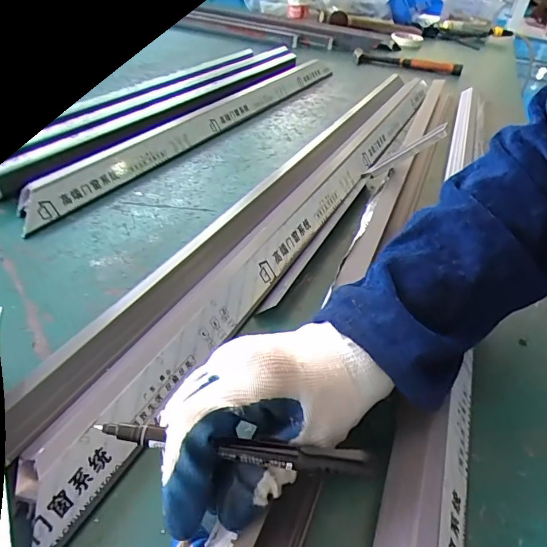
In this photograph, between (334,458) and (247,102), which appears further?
(247,102)

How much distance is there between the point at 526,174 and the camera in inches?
11.39

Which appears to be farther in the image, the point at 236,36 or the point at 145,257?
the point at 236,36

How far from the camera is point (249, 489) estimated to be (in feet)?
0.690

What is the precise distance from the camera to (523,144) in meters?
0.303

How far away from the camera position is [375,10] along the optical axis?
145.1cm

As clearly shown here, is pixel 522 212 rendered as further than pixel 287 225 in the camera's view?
No

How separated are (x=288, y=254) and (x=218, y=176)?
0.590 ft

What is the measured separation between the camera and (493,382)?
375 millimetres

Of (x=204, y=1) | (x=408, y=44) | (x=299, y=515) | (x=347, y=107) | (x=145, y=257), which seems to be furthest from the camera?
(x=408, y=44)

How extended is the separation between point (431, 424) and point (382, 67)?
39.93 inches

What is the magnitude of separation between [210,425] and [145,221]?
12.21 inches

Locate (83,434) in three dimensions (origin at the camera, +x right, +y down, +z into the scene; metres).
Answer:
(-0.105, 0.089, 0.245)

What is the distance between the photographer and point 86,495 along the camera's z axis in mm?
239

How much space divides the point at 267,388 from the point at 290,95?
71.5 cm

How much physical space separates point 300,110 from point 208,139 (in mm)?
215

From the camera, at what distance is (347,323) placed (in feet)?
0.803

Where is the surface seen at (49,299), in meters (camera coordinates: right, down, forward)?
(-0.180, 0.021, 0.359)

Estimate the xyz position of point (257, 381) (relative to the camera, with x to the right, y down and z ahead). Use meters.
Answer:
(-0.007, 0.049, 0.200)

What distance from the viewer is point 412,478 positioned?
251 mm

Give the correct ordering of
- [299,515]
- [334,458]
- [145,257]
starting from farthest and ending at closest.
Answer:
[145,257] > [299,515] > [334,458]

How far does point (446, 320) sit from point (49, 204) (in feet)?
1.245

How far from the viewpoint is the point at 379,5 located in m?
1.490
